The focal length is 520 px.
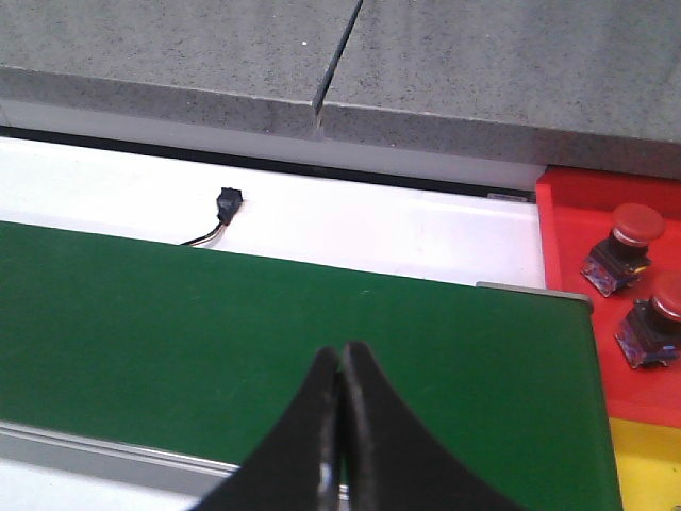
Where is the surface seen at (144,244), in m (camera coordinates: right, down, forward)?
(-0.145, 0.001, 0.395)

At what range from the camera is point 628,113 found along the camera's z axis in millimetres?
470

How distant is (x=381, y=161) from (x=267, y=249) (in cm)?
14.9

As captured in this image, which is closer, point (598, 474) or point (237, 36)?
point (598, 474)

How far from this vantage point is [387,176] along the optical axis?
1.825ft

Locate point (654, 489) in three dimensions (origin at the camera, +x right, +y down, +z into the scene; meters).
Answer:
(0.207, 0.160, 0.343)

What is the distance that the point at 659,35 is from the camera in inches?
22.65

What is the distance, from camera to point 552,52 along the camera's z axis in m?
0.548

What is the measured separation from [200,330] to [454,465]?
0.975 feet

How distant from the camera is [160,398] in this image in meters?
0.314

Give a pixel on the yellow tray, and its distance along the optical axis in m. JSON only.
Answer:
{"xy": [647, 467], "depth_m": 0.352}

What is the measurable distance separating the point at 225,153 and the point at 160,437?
348mm

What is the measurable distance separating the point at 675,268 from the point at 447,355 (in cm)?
27.0

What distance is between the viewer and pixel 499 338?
342 millimetres

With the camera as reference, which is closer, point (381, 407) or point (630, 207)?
point (381, 407)

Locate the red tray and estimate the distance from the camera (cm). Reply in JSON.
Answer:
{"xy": [570, 235], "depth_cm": 49.8}

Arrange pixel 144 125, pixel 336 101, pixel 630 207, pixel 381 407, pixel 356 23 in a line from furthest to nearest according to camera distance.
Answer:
pixel 356 23 → pixel 144 125 → pixel 336 101 → pixel 630 207 → pixel 381 407

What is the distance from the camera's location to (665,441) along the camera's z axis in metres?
0.347

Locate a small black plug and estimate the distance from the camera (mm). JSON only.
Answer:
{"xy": [229, 202], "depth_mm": 517}

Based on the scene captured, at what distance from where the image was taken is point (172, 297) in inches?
14.30
